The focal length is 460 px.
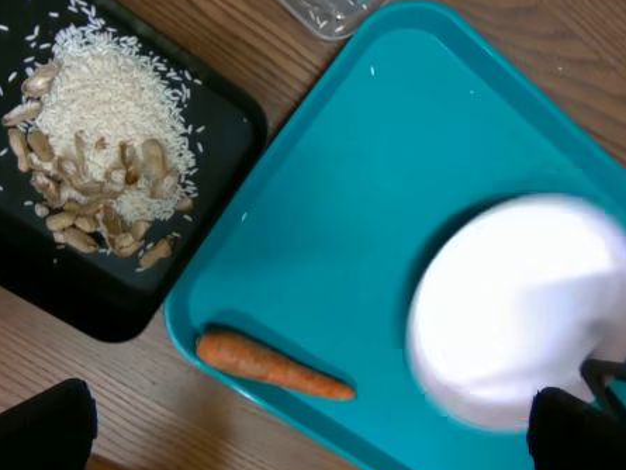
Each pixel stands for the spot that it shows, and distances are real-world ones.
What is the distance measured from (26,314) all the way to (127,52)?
0.650ft

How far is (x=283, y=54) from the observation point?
0.310m

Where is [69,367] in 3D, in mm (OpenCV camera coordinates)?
(-182, 99, 337)

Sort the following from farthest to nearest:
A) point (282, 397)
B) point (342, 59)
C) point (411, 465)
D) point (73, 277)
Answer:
1. point (411, 465)
2. point (282, 397)
3. point (73, 277)
4. point (342, 59)

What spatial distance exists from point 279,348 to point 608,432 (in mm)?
290

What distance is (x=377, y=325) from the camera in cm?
35.2

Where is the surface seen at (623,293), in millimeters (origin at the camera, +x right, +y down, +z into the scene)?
(244, 46, 354)

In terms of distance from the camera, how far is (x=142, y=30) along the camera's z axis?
0.969ft

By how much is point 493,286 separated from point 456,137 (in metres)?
0.117

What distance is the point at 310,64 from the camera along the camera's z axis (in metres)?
0.313

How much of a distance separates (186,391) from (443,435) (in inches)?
8.44

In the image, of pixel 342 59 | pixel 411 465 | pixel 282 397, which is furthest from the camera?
pixel 411 465

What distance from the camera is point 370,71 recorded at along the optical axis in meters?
0.314

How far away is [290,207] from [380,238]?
7.0 cm

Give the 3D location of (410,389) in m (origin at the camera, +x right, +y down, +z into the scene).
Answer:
(0.078, 0.124, 0.366)

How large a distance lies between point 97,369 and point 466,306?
283mm

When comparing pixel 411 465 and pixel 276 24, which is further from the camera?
pixel 411 465

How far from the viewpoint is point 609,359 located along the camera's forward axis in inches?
14.36

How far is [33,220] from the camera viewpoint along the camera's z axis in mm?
312

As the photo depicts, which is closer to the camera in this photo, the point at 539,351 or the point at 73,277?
the point at 73,277

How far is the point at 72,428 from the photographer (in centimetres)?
8.6

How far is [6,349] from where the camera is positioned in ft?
1.084

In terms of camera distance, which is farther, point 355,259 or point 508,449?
point 508,449
